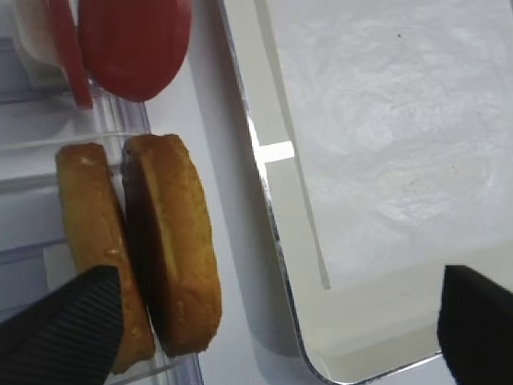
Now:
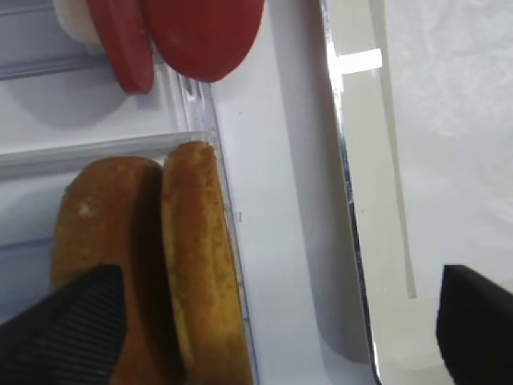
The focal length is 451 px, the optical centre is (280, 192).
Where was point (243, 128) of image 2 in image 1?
hidden
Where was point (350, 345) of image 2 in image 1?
[279, 339]
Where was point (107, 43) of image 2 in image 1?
[66, 53]
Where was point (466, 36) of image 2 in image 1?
[341, 78]
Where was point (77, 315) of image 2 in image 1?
on the gripper
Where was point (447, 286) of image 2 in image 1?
on the gripper
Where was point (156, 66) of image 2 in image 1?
[91, 99]
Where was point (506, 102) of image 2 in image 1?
[376, 126]
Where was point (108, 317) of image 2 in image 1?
on the gripper
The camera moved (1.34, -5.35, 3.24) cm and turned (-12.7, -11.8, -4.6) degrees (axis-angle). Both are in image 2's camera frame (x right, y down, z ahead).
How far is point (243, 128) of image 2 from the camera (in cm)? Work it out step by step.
Same point in image 1: hidden, so can't triangulate
Depth by eye: about 22.5 cm
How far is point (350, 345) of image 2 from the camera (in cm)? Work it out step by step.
Same point in image 1: (279, 339)
Lens distortion: small
With the camera's turn undone = (279, 339) rotated by (12.7, 11.8, 4.6) degrees = (364, 239)
Shift in y = 239 - 345 = -106 px
Pixels from centre = 239 - 192 = 47 px
Depth = (focal length * move down - pixels from centre * move ahead) / shift = (451 * (-5.35) - 47 * 3.24) / (-106) = (-2412.85 - 152.28) / (-106) = -2565.13 / (-106) = 24.2 cm
